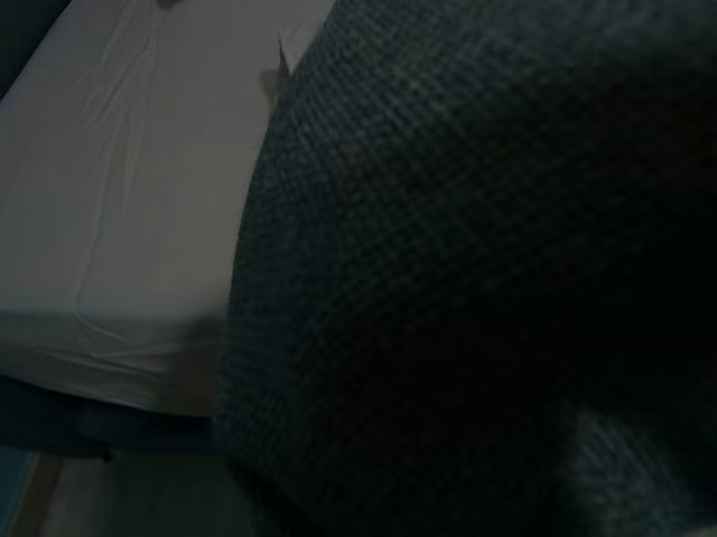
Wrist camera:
Question: In this image, which is closer: point (110, 119) or point (490, 399)?
Answer: Point (490, 399).

Question: Find the distance between point (318, 442) and the camera. Give it in cm. Roughly is fine.
Answer: 7 centimetres.

Question: how far apart point (490, 399) and point (110, 119)
Give it in cm. Roughly is fine.
Answer: 58 centimetres.

Question: Looking at this photo, what's the depth of point (461, 37)? Give it in cm. Roughly is fine.
Answer: 7 centimetres.

Question: Distance of point (415, 317) from the lens? Give it in cm. Roughly is fine.
Answer: 6 centimetres.

Question: Tell me the distance from the camera to point (183, 126). Give it in cm. Roughly is fine.
Answer: 51 centimetres.

Question: the depth at point (109, 338)? Give it in cm. Roughly is fine.
Answer: 39 centimetres.

